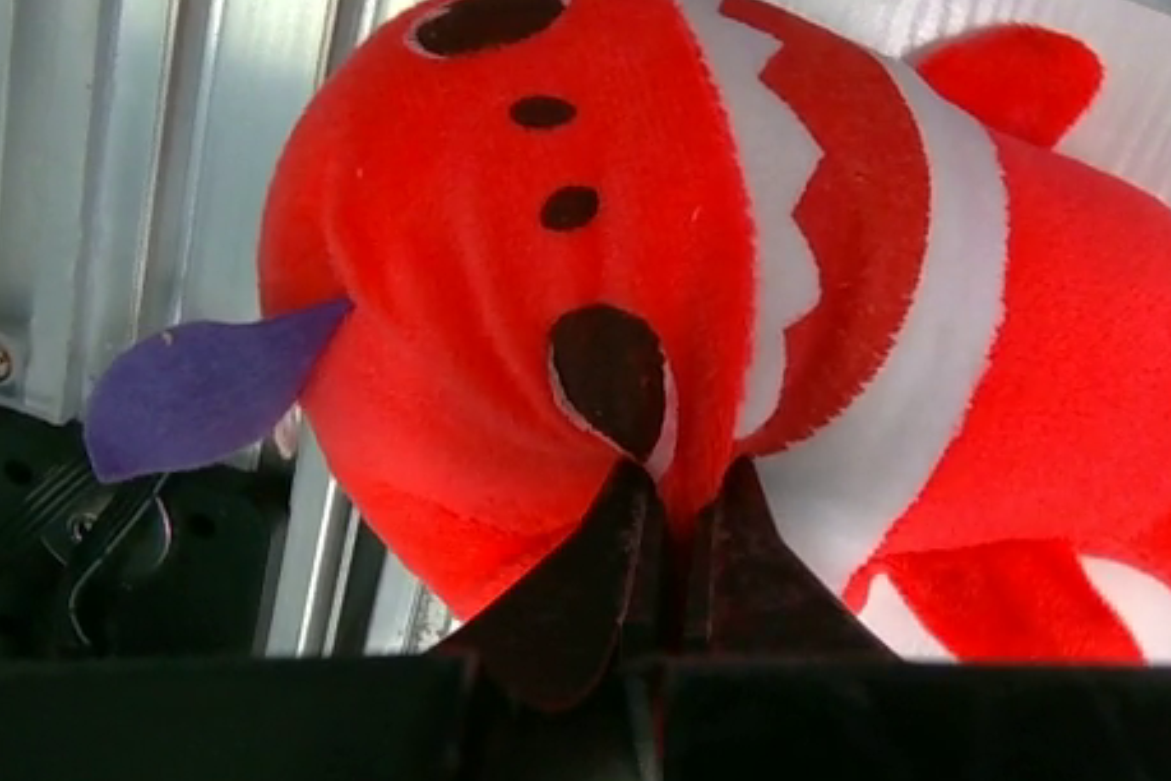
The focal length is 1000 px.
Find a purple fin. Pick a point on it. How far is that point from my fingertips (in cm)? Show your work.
Where the fingertips would meet: pixel (692, 473), depth: about 14.9 cm
Purple fin: pixel (200, 389), depth: about 12.6 cm
Ahead = object depth - fingertip depth = 12.6 - 14.9 = -2.3 cm
Right of the fingertips: about -6.1 cm
Down from the fingertips: about -1.3 cm
Straight-line distance = sqrt(ahead^2 + right^2 + down^2) = sqrt((-2.3)^2 + (-6.1)^2 + (-1.3)^2) = 6.6 cm
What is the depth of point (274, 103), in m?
0.196
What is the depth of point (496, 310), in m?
0.124
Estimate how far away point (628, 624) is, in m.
0.084
